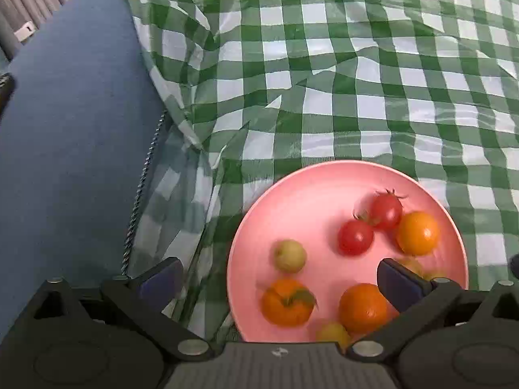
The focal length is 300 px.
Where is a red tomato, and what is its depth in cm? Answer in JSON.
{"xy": [355, 238], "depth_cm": 22.8}
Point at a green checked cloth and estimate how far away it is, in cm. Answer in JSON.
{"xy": [446, 53], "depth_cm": 33.3}
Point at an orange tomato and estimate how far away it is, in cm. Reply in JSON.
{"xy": [364, 310], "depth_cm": 19.2}
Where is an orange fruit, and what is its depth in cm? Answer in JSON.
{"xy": [286, 303], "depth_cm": 20.1}
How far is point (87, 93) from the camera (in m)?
0.191
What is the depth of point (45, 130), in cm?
16.0
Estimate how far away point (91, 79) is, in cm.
19.5
